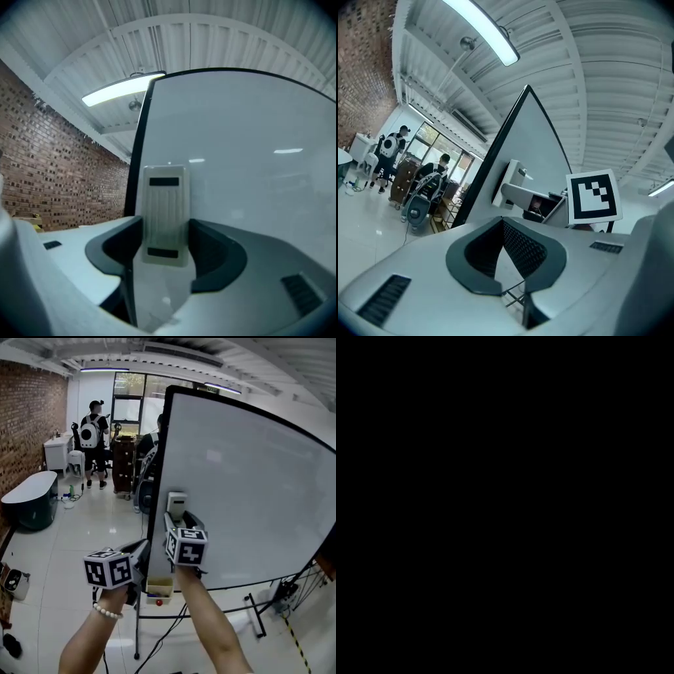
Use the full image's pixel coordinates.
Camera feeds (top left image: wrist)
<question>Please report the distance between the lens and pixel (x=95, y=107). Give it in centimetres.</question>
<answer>154.5 cm</answer>
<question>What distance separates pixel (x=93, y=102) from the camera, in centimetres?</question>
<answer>100.7 cm</answer>
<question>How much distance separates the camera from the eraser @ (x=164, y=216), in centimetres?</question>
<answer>9.4 cm</answer>
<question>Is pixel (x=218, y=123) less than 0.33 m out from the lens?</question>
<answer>yes</answer>
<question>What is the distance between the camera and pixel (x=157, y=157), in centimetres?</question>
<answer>15.2 cm</answer>
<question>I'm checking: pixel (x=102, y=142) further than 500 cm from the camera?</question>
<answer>no</answer>
